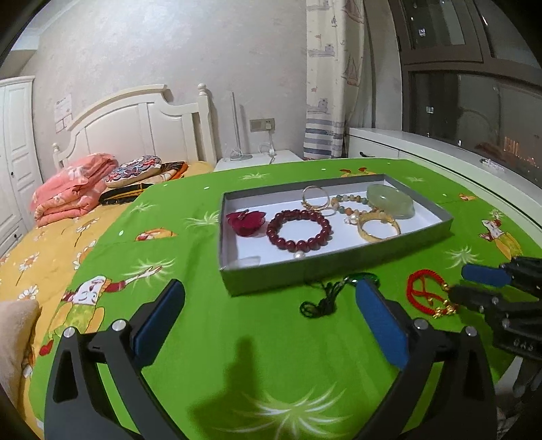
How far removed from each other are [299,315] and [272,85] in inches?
57.78

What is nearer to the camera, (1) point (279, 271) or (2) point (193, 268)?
(1) point (279, 271)

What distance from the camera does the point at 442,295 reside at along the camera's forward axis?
14.1cm

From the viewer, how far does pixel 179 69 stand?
3.449 feet

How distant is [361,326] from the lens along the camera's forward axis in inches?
5.48

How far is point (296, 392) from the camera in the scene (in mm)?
102

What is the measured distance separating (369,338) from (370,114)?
3.743ft

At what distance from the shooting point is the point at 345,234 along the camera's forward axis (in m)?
0.242

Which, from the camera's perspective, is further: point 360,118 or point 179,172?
point 179,172

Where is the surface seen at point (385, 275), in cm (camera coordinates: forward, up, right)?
(18.1, -5.2, 11.4)

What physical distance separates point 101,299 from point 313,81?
4.360ft

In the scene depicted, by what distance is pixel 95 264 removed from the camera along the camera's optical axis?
0.221 metres

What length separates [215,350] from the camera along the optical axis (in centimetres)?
13.3

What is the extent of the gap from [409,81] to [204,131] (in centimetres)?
133.7

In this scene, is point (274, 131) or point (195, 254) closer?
point (195, 254)

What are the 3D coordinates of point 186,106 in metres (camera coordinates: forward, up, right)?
(1.167, 0.779, -0.561)

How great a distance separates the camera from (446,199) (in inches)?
12.05
